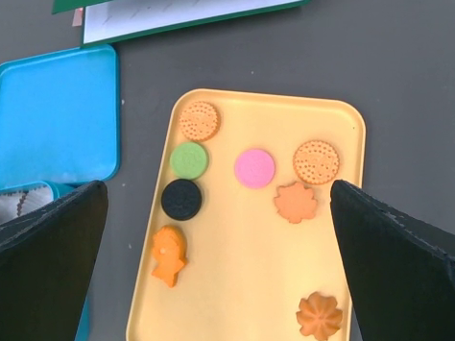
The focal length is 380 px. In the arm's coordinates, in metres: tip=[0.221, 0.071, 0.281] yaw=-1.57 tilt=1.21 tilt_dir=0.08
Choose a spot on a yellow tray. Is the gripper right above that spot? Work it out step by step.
Yellow tray: pixel (238, 288)
Going straight down, the gripper lands at: (268, 237)
Error right in the image ≈ -0.033 m
Error up in the image ≈ -0.051 m
Image right, in the arm's axes = (cos(yaw), sin(yaw)) = (cos(-1.57), sin(-1.57)) = (0.001, -1.000)
Image up, in the arm's axes = (-sin(yaw), cos(yaw)) = (1.000, 0.001)
Move = error right × image right + error up × image up = -0.033 × (0.001, -1.000) + (-0.051) × (1.000, 0.001) = (-0.051, 0.033) m
Target = tip + move = (0.221, 0.071) + (-0.051, 0.033) = (0.170, 0.104) m
Distance to move = √((-0.051)² + 0.033²) = 0.061 m
Lined up (within 0.02 m)? 0.061 ≥ 0.02, so no
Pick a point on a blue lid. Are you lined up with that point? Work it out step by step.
Blue lid: pixel (52, 115)
Going straight down, the gripper lands at: (268, 237)
Error right in the image ≈ -0.278 m
Error up in the image ≈ 0.156 m
Image right, in the arm's axes = (cos(yaw), sin(yaw)) = (cos(-1.57), sin(-1.57)) = (0.001, -1.000)
Image up, in the arm's axes = (-sin(yaw), cos(yaw)) = (1.000, 0.001)
Move = error right × image right + error up × image up = -0.278 × (0.001, -1.000) + 0.156 × (1.000, 0.001) = (0.156, 0.278) m
Target = tip + move = (0.221, 0.071) + (0.156, 0.278) = (0.377, 0.349) m
Distance to move = √(0.156² + 0.278²) = 0.319 m
Lined up (within 0.02 m)? 0.319 ≥ 0.02, so no
